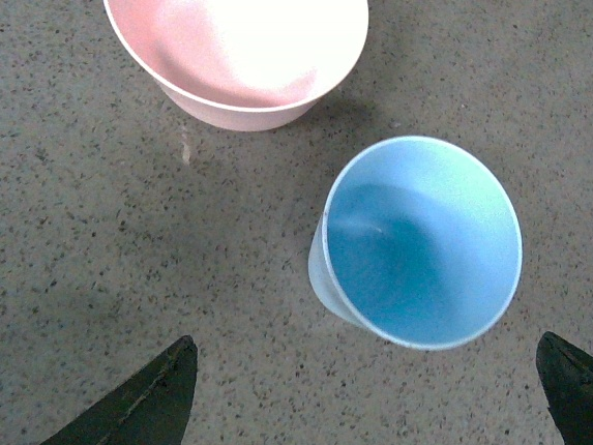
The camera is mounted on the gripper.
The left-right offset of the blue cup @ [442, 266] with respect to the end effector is 4 cm right.
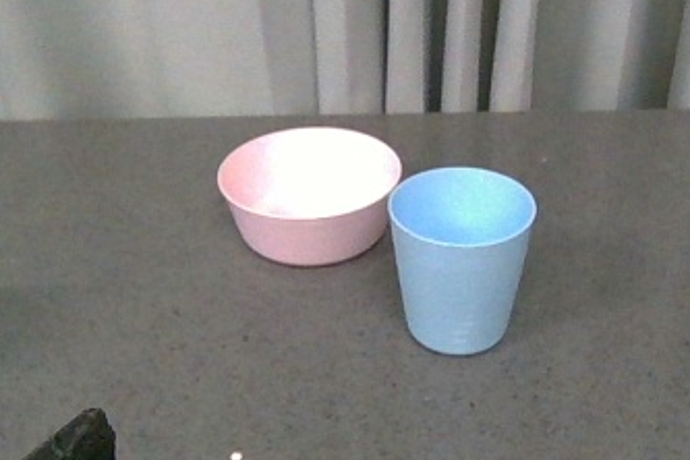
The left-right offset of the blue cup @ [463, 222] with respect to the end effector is 4 cm right.
